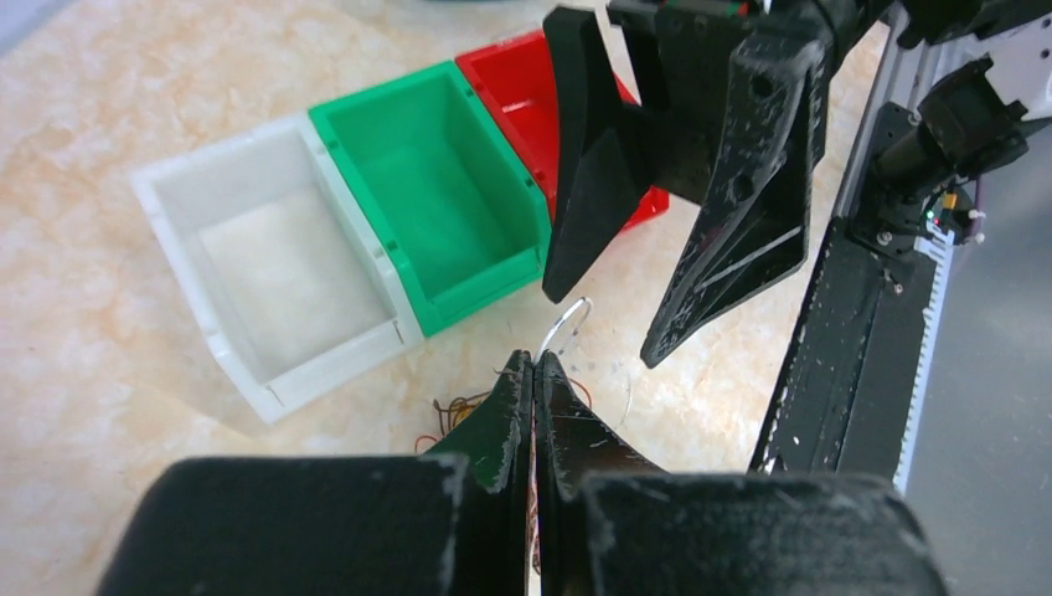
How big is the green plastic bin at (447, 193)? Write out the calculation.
True size ≈ 18.2 cm
Opposite edges: (388, 82), (500, 296)
Size in pixels = √((500 − 388)² + (296 − 82)²) = 242 px
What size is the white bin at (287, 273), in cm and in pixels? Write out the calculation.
True size ≈ 18.3 cm
Opposite edges: (219, 143), (339, 382)
Size in pixels = √((339 − 219)² + (382 − 143)²) = 267 px
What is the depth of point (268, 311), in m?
0.41
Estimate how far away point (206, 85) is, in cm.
46.1
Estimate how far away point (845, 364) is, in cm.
48.8
